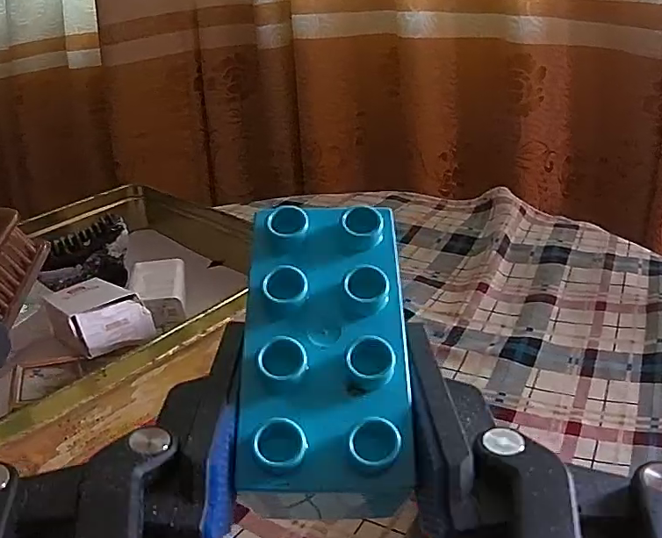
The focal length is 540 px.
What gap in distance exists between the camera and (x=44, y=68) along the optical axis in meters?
0.93

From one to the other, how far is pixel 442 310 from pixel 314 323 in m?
0.24

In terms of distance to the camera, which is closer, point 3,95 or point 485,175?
point 485,175

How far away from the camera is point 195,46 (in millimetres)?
770

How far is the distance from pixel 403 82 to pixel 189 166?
0.38 metres

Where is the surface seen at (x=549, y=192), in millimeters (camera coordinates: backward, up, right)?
(-666, 95, 288)

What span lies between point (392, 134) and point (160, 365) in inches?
22.09

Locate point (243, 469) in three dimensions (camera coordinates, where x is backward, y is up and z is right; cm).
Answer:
(-8.8, -3.5, -1.5)

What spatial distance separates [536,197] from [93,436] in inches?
23.52

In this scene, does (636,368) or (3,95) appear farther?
(3,95)

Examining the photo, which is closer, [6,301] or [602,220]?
[6,301]

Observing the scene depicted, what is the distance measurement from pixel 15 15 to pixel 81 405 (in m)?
1.05

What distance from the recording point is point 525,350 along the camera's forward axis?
0.950ft

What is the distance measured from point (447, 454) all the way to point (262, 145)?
2.546 ft

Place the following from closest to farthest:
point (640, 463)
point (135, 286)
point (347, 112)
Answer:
point (640, 463)
point (135, 286)
point (347, 112)

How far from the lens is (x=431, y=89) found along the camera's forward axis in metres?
0.66

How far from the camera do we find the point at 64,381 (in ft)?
0.80

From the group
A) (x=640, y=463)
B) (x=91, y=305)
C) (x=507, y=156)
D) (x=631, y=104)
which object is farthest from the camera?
(x=507, y=156)

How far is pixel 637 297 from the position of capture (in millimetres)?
307

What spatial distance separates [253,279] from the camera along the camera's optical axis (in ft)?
0.36

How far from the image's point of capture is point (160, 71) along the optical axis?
2.482 ft

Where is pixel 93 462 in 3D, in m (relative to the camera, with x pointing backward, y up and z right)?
(-0.072, -0.030, -0.035)

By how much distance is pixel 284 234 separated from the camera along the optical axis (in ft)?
0.36
